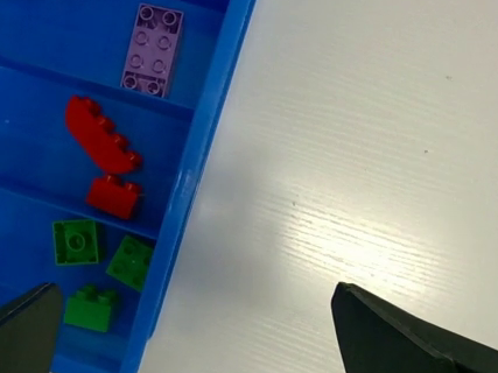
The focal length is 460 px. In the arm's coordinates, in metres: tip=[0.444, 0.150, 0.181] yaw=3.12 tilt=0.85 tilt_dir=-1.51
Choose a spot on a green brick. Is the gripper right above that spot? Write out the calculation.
Green brick: pixel (130, 266)
Where the gripper would land: (220, 252)
Error right in the image ≈ -0.063 m
Error up in the image ≈ -0.008 m
Image right, in the arm's axes = (cos(yaw), sin(yaw)) = (cos(3.12), sin(3.12)) = (-1.000, 0.022)
Image up, in the arm's axes = (-sin(yaw), cos(yaw)) = (-0.022, -1.000)
Move = error right * image right + error up * image up = -0.063 * (-1.000, 0.022) + (-0.008) * (-0.022, -1.000) = (0.063, 0.007) m
Target = tip + move = (0.444, 0.150) + (0.063, 0.007) = (0.507, 0.157) m
Length of the move = sqrt(0.063^2 + 0.007^2) = 0.063 m
Lined up (within 0.02 m)? 0.063 >= 0.02, so no
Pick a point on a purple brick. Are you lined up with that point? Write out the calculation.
Purple brick: pixel (155, 39)
Where the gripper would land: (220, 252)
Error right in the image ≈ -0.042 m
Error up in the image ≈ 0.147 m
Image right, in the arm's axes = (cos(yaw), sin(yaw)) = (cos(3.12), sin(3.12)) = (-1.000, 0.022)
Image up, in the arm's axes = (-sin(yaw), cos(yaw)) = (-0.022, -1.000)
Move = error right * image right + error up * image up = -0.042 * (-1.000, 0.022) + 0.147 * (-0.022, -1.000) = (0.039, -0.148) m
Target = tip + move = (0.444, 0.150) + (0.039, -0.148) = (0.483, 0.002) m
Length of the move = sqrt(0.039^2 + (-0.148)^2) = 0.153 m
Lined up (within 0.02 m)? 0.153 >= 0.02, so no
